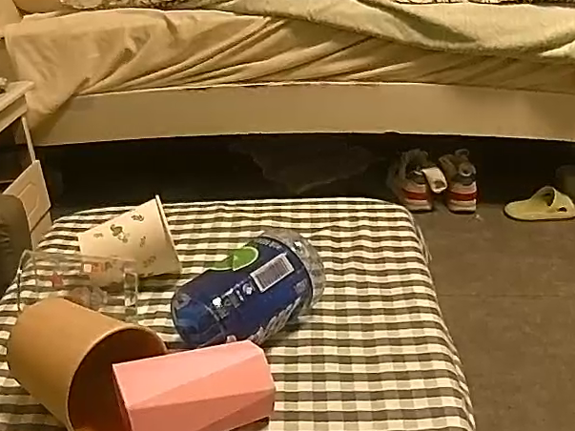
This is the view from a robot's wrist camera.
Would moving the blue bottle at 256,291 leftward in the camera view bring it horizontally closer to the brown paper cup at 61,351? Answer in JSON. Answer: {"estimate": "yes"}
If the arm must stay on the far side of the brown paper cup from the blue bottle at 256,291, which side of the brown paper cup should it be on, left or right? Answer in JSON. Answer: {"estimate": "left"}
